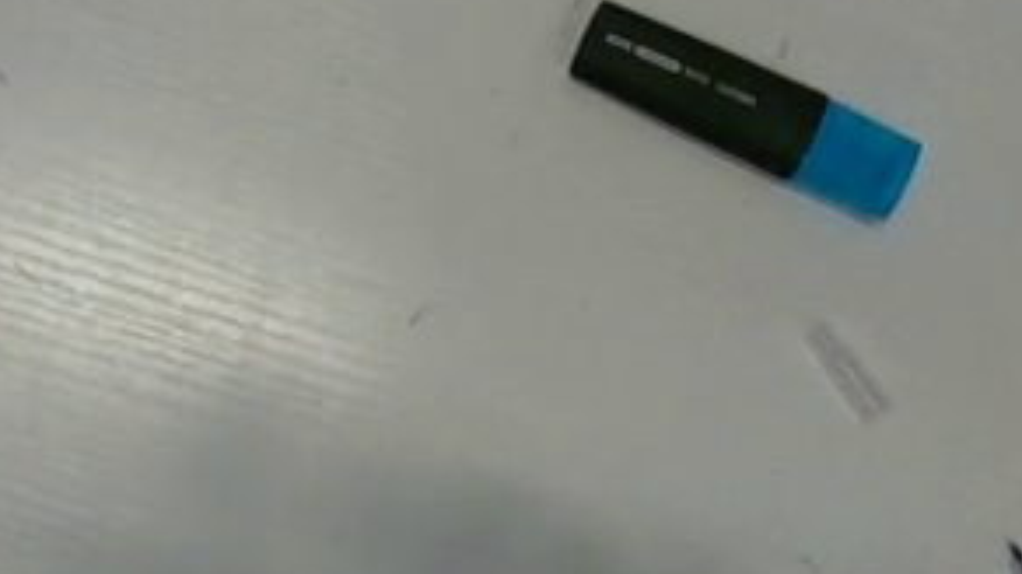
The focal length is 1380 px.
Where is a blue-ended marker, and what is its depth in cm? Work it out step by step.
Location: (768, 120)
Opposite edges: (589, 31), (905, 189)
Size in pixels = √((905 − 589)² + (189 − 31)²) = 353 px
Physical size ≈ 10.5 cm
Distance from the camera = focal length × physical size / size in pixels = 1380 × 10.5 / 353 = 41.0 cm
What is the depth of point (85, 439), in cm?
41.0
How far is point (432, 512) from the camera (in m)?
0.418
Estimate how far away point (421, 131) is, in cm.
40.9
